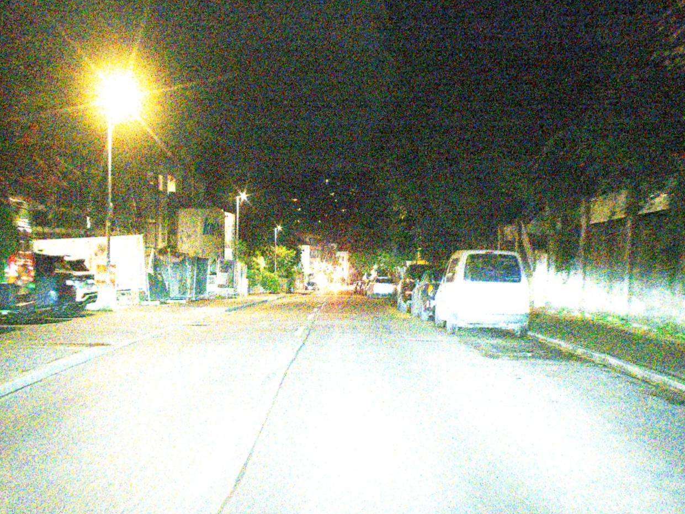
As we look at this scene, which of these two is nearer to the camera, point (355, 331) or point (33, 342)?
point (33, 342)

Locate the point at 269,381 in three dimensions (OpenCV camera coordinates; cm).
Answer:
(-90, 147, 1105)

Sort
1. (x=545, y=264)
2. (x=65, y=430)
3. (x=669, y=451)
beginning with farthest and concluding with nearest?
1. (x=545, y=264)
2. (x=65, y=430)
3. (x=669, y=451)

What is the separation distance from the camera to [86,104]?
127 feet

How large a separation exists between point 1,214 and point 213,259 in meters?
32.1

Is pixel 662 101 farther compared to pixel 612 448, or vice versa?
pixel 662 101

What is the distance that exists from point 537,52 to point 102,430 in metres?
16.8

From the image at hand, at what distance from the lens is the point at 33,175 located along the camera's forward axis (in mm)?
16036

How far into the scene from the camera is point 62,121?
3942 cm

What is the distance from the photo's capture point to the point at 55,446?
24.3ft

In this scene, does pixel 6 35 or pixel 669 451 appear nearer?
pixel 669 451

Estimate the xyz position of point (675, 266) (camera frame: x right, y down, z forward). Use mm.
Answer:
(6355, 177, 16838)

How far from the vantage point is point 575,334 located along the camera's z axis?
17.4 meters

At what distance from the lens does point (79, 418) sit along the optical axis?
8614mm

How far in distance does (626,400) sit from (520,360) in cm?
382

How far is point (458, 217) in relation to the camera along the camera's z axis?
38.7 meters

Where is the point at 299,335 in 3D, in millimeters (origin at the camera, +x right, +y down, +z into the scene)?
(-825, 1473, 17520)

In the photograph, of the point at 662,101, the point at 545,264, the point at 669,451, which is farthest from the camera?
the point at 545,264

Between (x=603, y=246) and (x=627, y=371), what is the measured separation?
1004 centimetres

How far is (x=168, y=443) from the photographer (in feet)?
24.1

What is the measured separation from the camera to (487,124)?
2925 cm

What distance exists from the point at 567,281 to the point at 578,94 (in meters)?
5.37

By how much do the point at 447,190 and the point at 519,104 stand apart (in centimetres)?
1142
